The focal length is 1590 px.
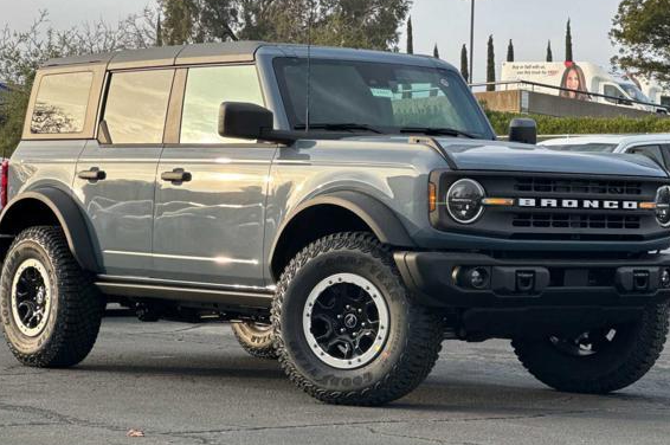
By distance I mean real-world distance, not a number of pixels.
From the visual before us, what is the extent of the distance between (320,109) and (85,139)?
1.90 metres

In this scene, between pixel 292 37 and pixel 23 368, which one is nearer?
pixel 23 368

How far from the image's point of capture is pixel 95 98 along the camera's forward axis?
411 inches

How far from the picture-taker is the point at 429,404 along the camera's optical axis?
8661 millimetres

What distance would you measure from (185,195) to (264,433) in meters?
2.29

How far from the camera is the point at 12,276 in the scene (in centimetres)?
1040

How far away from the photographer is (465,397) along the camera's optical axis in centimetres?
907

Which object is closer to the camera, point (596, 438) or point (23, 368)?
point (596, 438)

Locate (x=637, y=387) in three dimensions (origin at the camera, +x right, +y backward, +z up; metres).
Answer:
(1.86, -9.80, -1.02)

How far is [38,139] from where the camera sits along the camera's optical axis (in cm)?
1079

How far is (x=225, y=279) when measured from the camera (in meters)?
9.12

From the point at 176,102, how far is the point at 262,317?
1495 millimetres

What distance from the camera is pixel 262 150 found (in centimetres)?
900

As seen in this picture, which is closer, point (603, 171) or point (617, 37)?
point (603, 171)

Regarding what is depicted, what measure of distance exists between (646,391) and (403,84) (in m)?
2.37

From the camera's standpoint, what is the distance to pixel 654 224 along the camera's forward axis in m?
8.85

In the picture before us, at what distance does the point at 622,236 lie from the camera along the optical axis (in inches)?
341

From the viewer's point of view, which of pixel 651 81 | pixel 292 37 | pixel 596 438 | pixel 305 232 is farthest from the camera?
pixel 651 81

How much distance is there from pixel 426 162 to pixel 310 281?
91 cm

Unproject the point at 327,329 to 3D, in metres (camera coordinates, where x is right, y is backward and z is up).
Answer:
(-0.04, -8.43, -0.57)

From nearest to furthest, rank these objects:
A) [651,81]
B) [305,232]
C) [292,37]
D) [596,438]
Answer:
[596,438], [305,232], [292,37], [651,81]

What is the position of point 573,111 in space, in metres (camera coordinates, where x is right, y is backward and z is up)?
(9.53, -63.46, 4.42)

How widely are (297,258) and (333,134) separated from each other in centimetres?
89
